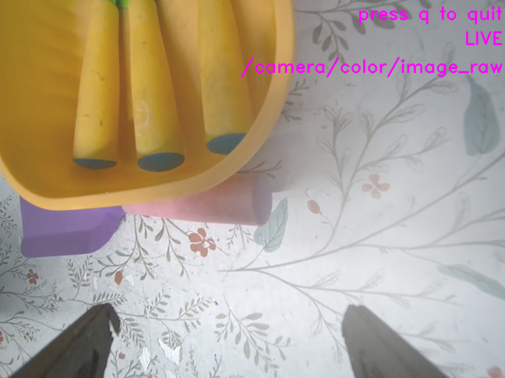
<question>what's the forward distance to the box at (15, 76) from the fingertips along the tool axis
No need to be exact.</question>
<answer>91 mm</answer>
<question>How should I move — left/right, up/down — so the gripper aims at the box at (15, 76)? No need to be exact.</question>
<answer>Left 128 mm, up 73 mm</answer>
